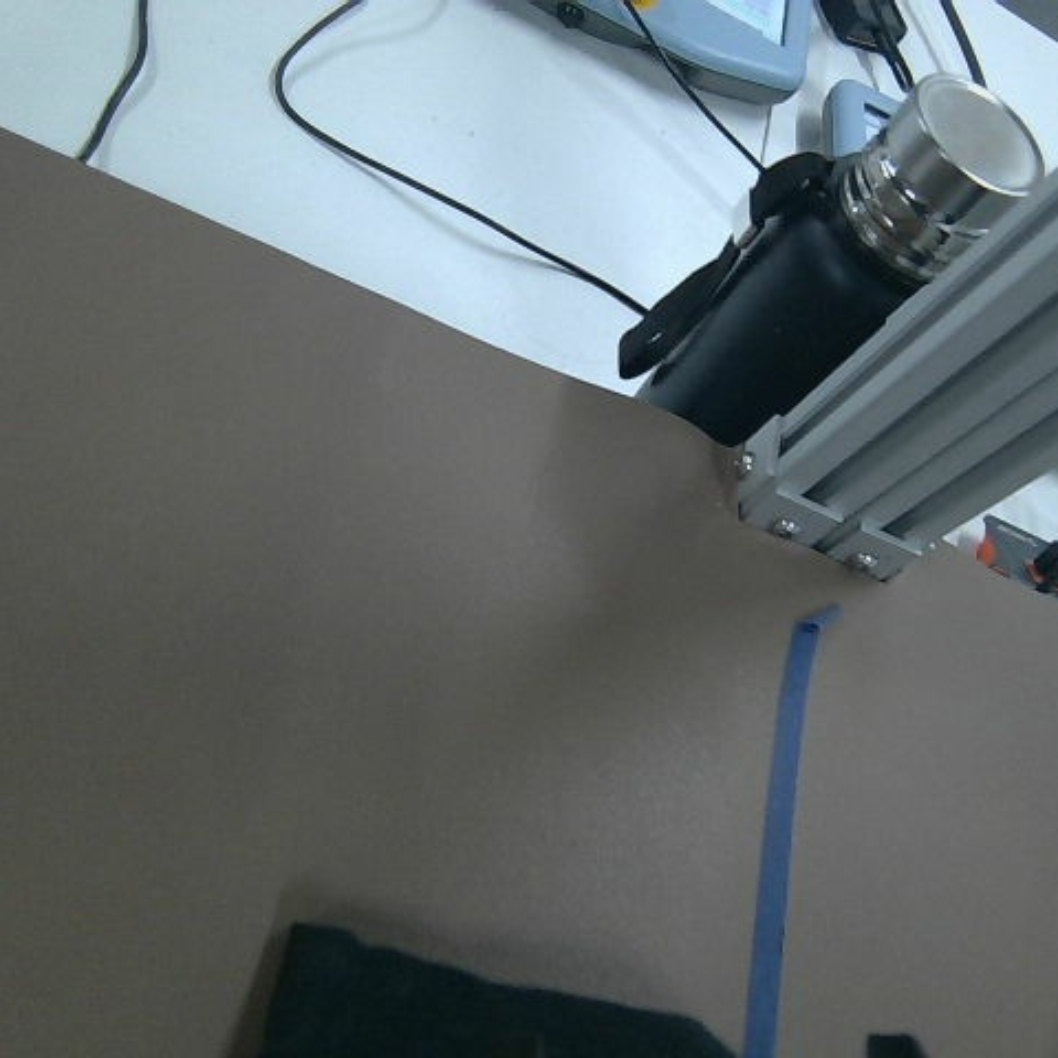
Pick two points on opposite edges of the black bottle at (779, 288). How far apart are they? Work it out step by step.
Actual size: about 14.9 cm
Opposite edges: (654, 403), (991, 96)
Size in pixels = sqrt((991 - 654)^2 + (403 - 96)^2) = 456 px
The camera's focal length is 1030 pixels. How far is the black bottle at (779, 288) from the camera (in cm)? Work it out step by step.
Depth = focal length * actual size / size in pixels = 1030 * 14.9 / 456 = 33.7 cm
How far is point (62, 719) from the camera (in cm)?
24.1
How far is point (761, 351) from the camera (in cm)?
35.1
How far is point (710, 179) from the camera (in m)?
0.590
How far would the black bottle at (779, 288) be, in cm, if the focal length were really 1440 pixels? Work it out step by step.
Depth = focal length * actual size / size in pixels = 1440 * 14.9 / 456 = 47.1 cm
